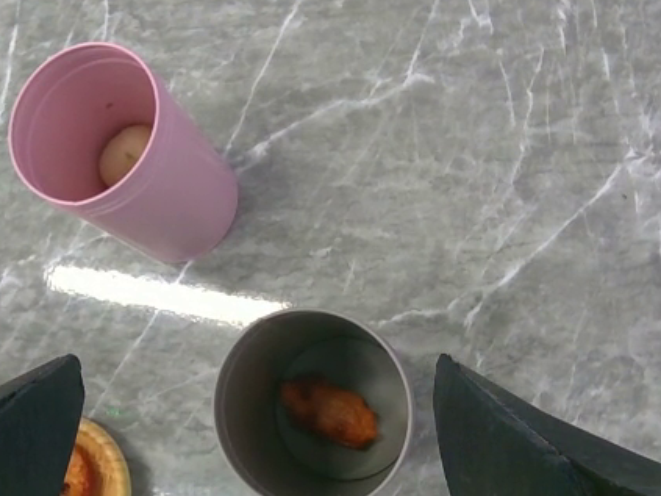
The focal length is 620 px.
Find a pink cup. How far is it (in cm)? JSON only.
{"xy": [172, 208], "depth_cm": 41.9}
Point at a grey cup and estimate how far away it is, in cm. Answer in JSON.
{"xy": [324, 470], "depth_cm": 44.9}
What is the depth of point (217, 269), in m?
0.50
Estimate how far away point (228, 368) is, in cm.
33.5
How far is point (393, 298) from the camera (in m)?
0.47
